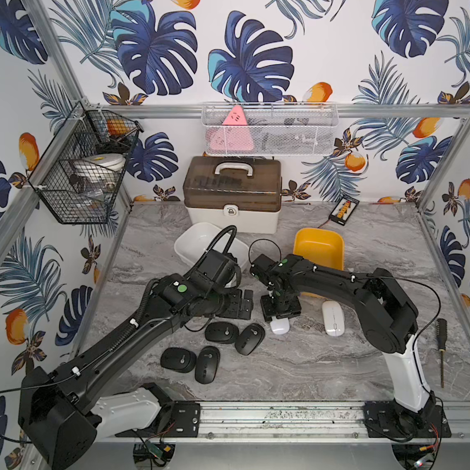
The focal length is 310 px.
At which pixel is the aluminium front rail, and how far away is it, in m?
(221, 421), 0.772 m
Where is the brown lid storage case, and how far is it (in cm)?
(233, 193), 98.4 cm
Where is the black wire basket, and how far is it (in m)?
(78, 181), 0.957 m
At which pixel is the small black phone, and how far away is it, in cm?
(344, 209), 119.9 cm
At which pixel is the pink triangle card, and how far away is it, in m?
(233, 135), 0.885 m
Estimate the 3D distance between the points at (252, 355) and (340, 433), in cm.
28.5
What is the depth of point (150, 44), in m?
0.819
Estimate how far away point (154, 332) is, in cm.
48.4
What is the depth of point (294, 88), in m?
0.911
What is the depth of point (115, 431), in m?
0.545
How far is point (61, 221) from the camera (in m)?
0.796
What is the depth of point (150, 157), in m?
1.105
